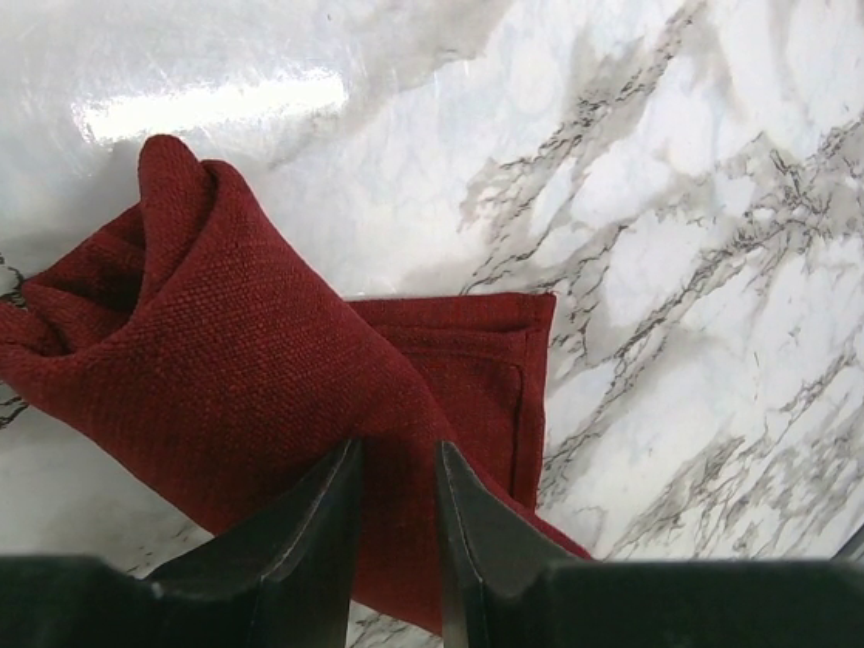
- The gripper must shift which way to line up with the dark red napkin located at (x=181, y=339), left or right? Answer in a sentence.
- Compared with the jaws, the dark red napkin located at (x=181, y=339) is off to the left.
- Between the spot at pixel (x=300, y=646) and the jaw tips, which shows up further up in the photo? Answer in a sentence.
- The jaw tips are further up in the photo.
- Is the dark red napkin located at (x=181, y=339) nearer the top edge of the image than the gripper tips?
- Yes.
